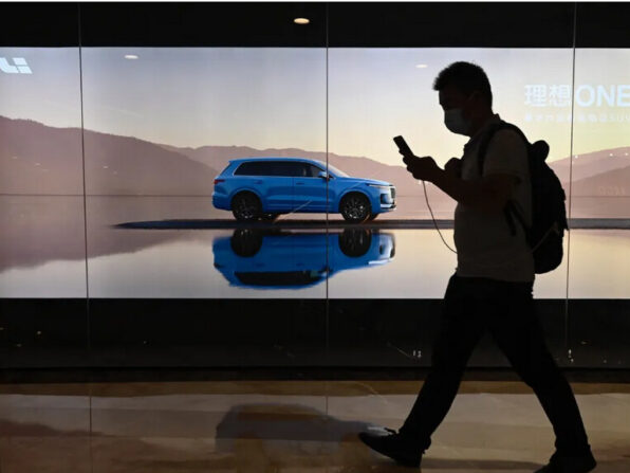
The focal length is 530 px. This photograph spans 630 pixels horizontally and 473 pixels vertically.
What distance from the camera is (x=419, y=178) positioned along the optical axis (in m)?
1.94

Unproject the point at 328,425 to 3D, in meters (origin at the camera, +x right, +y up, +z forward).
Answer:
(0.07, -0.95, 2.66)

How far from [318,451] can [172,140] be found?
2.12 meters

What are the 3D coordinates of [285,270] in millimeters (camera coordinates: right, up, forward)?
(-199, -230, 3612)

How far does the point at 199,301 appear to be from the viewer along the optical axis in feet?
11.8

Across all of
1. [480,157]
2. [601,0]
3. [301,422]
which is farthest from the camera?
[601,0]

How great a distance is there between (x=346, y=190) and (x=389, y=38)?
101cm

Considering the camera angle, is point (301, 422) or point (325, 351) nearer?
point (301, 422)

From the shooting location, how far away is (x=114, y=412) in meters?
2.83

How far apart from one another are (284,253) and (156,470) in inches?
66.8

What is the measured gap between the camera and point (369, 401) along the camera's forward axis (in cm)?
302

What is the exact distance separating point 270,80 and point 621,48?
7.37 feet

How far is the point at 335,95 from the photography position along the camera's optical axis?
345 centimetres

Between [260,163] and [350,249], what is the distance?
0.83 metres

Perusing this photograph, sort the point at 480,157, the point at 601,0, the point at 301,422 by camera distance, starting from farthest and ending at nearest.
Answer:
the point at 601,0 > the point at 301,422 > the point at 480,157

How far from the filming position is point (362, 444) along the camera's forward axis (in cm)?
244

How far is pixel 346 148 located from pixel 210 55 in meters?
1.05

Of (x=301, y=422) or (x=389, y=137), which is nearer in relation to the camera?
(x=301, y=422)

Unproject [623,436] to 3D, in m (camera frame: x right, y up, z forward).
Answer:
(1.48, -0.96, 2.57)

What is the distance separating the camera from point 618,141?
347cm

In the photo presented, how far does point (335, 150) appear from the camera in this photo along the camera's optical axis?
347cm

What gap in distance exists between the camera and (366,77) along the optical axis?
3437 millimetres

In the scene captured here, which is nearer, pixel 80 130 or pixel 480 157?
pixel 480 157
